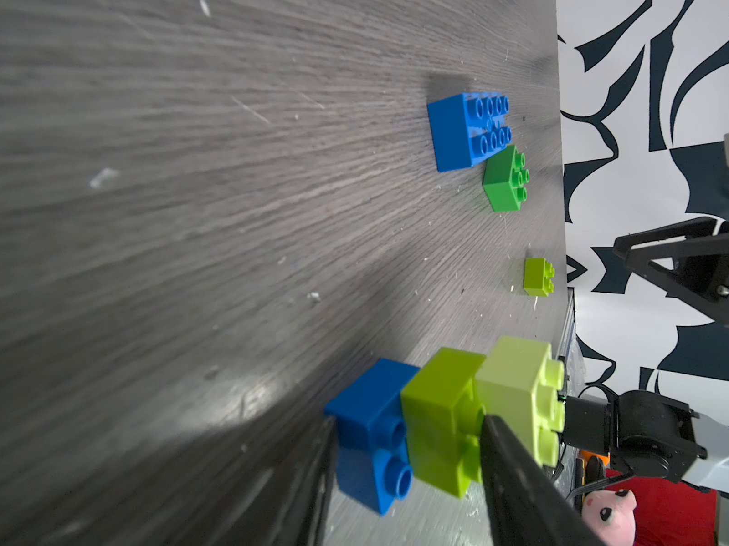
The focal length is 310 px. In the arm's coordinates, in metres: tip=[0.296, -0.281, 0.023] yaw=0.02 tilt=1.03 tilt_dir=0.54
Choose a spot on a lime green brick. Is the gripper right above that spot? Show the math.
Lime green brick: pixel (438, 425)
Going straight down, the gripper lands at: (399, 435)
Gap right in the picture: about -0.005 m (as if seen from straight overhead; perspective puts the point's pixel right of the landing spot)
Gap up in the picture: about 0.009 m
Picture right, in the arm's axes = (cos(yaw), sin(yaw)) = (cos(0.02), sin(0.02)) = (1.000, 0.020)
Picture up, in the arm's axes = (-sin(yaw), cos(yaw)) = (-0.020, 1.000)
Move = gap right * picture right + gap up * picture up = -0.005 * (1.000, 0.020) + 0.009 * (-0.020, 1.000) = (-0.005, 0.009) m
New position = tip + move = (0.296, -0.281) + (-0.005, 0.009) = (0.291, -0.272) m
Distance to move = sqrt((-0.005)^2 + 0.009^2) = 0.010 m
Lined up (within 0.02 m)? 0.010 < 0.02, so yes
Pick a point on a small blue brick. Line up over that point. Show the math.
Small blue brick: pixel (371, 425)
Going straight down, the gripper lands at: (399, 435)
Gap right in the picture: about -0.018 m
Gap up in the picture: about 0.011 m
Picture right, in the arm's axes = (cos(yaw), sin(yaw)) = (cos(0.02), sin(0.02)) = (1.000, 0.020)
Picture up, in the arm's axes = (-sin(yaw), cos(yaw)) = (-0.020, 1.000)
Move = gap right * picture right + gap up * picture up = -0.018 * (1.000, 0.020) + 0.011 * (-0.020, 1.000) = (-0.018, 0.011) m
New position = tip + move = (0.296, -0.281) + (-0.018, 0.011) = (0.278, -0.270) m
Distance to move = sqrt((-0.018)^2 + 0.011^2) = 0.021 m
Lined up to begin with (within 0.02 m)? 0.021 >= 0.02, so no
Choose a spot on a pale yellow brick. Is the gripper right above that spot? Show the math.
Pale yellow brick: pixel (513, 378)
Going straight down, the gripper lands at: (399, 435)
Gap right in the picture: about 0.013 m
Gap up in the picture: about 0.019 m
Picture right, in the arm's axes = (cos(yaw), sin(yaw)) = (cos(0.02), sin(0.02)) = (1.000, 0.020)
Picture up, in the arm's axes = (-sin(yaw), cos(yaw)) = (-0.020, 1.000)
Move = gap right * picture right + gap up * picture up = 0.013 * (1.000, 0.020) + 0.019 * (-0.020, 1.000) = (0.013, 0.019) m
New position = tip + move = (0.296, -0.281) + (0.013, 0.019) = (0.309, -0.262) m
Distance to move = sqrt(0.013^2 + 0.019^2) = 0.023 m
Lined up (within 0.02 m)? 0.023 >= 0.02, so no
